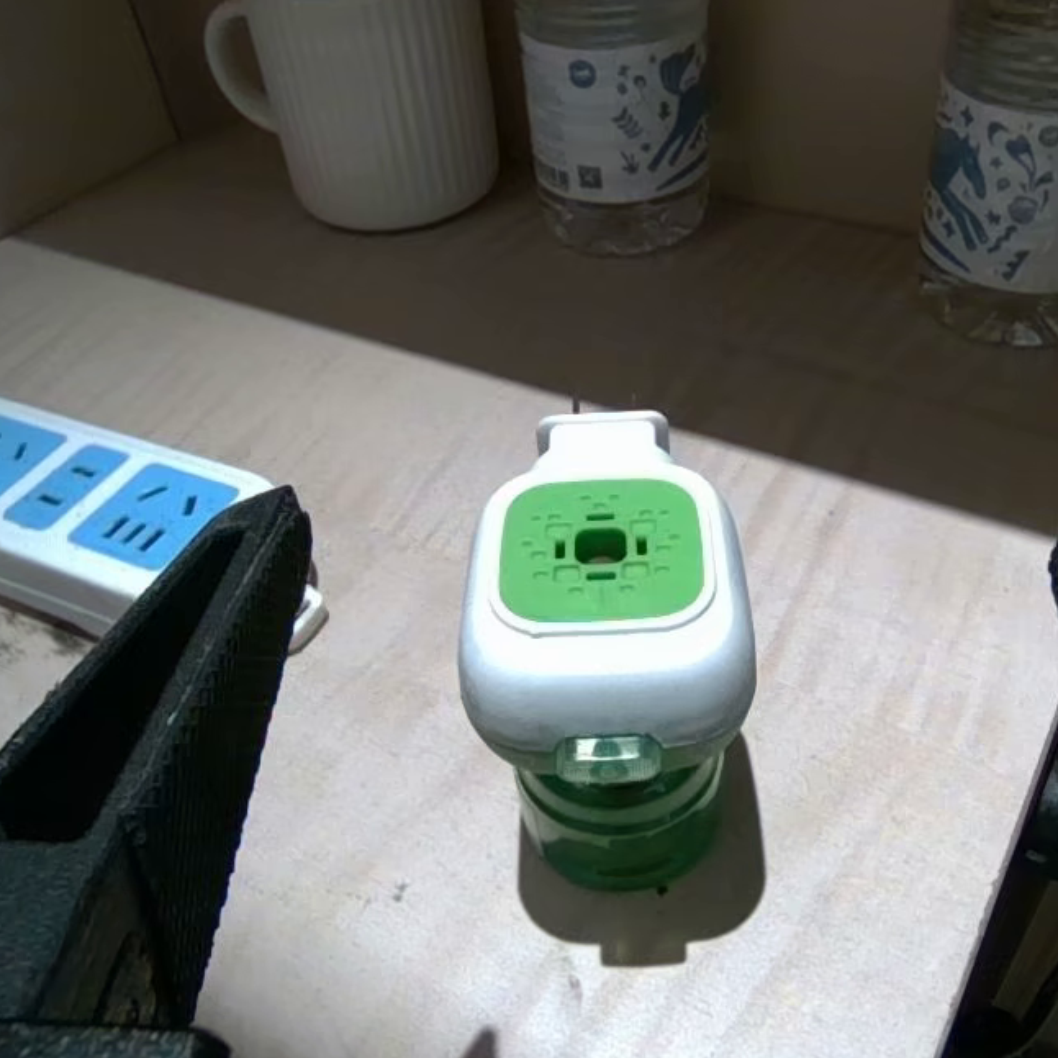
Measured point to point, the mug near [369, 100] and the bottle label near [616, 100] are 105 millimetres apart.
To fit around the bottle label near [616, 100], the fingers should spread 66 millimetres.
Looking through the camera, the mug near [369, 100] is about 416 millimetres away.
